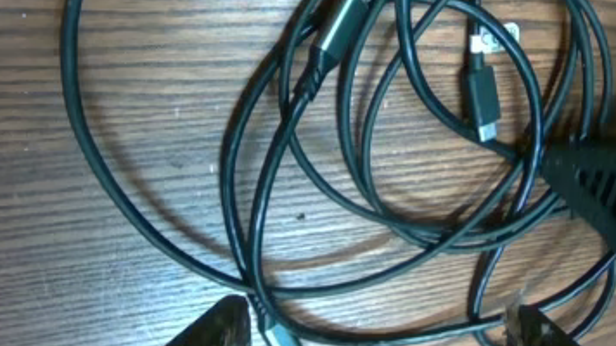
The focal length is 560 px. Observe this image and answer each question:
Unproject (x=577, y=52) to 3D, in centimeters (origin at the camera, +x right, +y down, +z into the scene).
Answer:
(10.5, -4.7, 20.6)

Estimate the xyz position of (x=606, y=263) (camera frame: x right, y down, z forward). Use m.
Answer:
(0.137, 0.042, 0.246)

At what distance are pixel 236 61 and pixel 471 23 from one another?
8.5cm

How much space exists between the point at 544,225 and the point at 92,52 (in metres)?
0.19

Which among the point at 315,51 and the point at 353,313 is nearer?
the point at 315,51

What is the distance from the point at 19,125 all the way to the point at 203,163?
5.5cm

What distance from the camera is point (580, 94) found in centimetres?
21.8

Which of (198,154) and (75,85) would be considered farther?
(198,154)

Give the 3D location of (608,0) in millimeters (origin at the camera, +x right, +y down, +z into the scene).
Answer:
(119, -68, 205)

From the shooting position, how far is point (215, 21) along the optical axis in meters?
0.18

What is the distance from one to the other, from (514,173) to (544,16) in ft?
0.21

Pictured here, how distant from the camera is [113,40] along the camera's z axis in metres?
0.18

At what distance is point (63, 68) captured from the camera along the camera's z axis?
0.17m

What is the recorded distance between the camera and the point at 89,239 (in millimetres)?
200

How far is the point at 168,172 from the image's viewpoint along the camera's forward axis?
0.20 m

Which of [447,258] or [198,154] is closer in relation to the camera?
[198,154]

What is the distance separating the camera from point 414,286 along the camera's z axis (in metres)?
0.24

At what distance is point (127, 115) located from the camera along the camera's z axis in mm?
187

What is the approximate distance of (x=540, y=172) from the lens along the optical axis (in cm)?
21.4

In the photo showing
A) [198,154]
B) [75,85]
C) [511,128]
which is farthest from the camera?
[511,128]

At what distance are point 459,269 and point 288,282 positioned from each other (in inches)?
2.90

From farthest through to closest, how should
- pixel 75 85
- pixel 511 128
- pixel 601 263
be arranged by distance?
pixel 601 263
pixel 511 128
pixel 75 85

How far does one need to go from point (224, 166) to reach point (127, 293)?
5.8 centimetres
